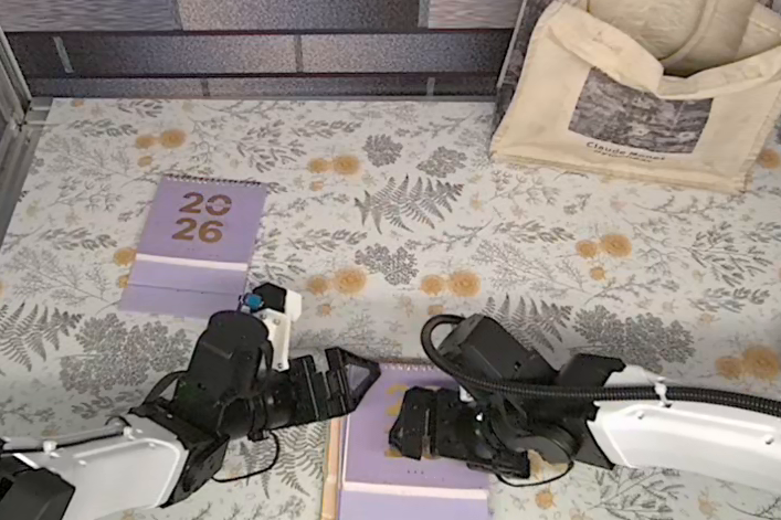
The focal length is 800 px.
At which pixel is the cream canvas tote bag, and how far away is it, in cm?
(667, 54), 113.5 cm
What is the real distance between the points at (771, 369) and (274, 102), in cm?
76.9
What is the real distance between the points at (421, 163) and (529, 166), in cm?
15.6
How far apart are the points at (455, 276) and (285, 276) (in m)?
0.221
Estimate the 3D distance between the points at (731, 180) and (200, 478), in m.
0.836
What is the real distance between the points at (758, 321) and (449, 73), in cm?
55.1
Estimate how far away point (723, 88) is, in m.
0.948
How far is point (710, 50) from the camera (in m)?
1.094
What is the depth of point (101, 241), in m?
1.075
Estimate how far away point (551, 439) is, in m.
0.625
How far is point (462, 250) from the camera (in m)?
1.066
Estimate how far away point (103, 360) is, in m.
0.963
